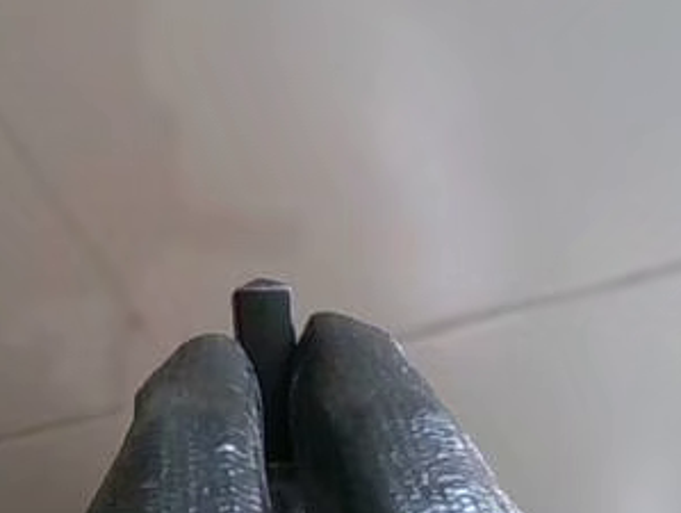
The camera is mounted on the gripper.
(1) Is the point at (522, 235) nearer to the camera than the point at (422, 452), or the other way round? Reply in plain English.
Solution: Pretty sure it's the point at (422, 452).
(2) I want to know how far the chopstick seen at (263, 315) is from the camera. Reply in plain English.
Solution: 100 millimeters from the camera.
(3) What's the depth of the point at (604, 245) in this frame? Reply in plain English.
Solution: Looks like 239 millimeters.
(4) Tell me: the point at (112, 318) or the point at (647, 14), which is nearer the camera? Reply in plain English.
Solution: It looks like the point at (647, 14) is nearer.
